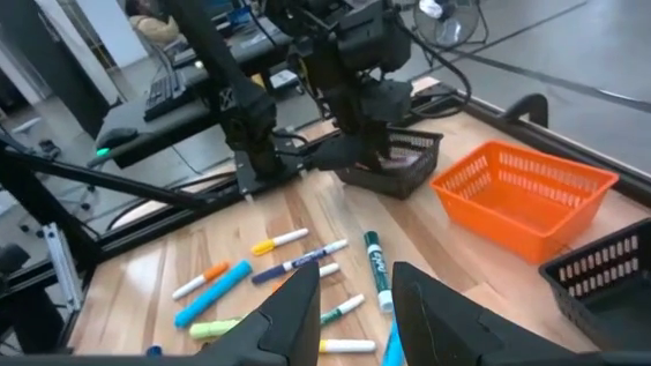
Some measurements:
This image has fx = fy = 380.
1. Distance of the black basket at (616, 281) from the gripper fingertips?
0.341m
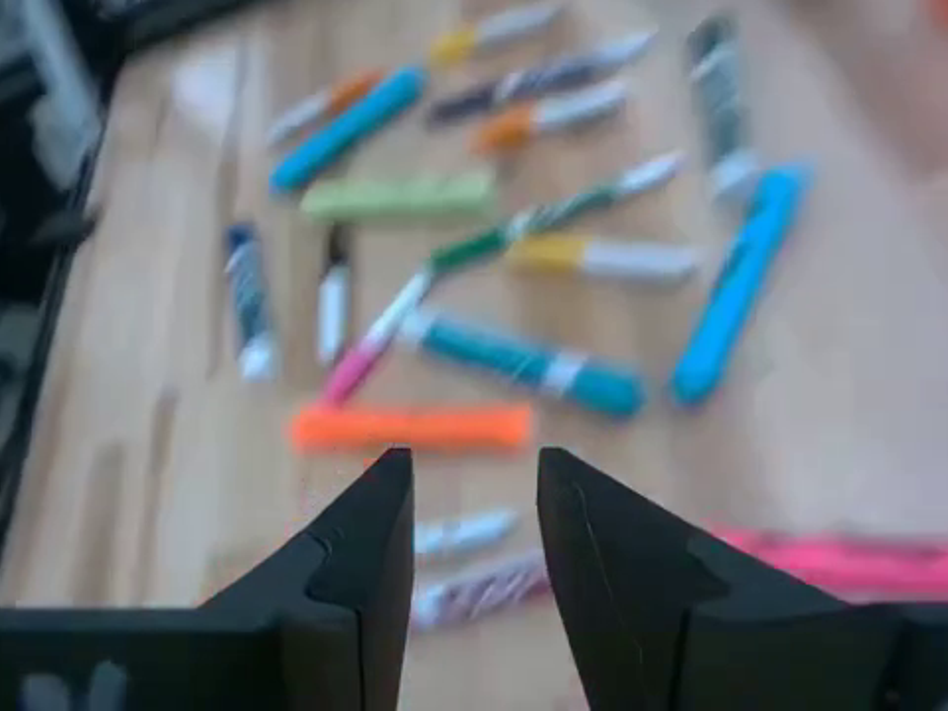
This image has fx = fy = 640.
2. Distance of the pink marker at (352, 372) from the gripper fingertips?
0.230m
